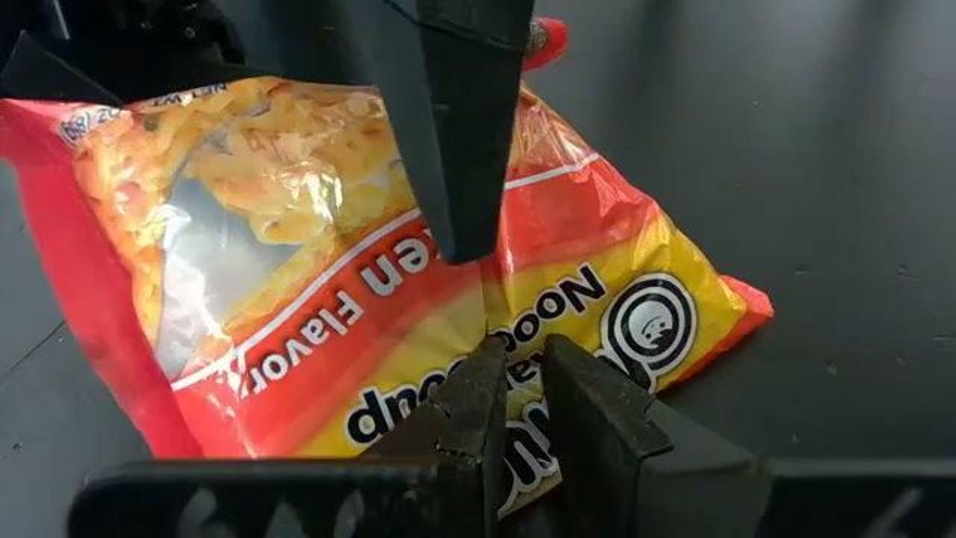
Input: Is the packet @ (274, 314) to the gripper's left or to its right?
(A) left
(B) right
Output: (A)
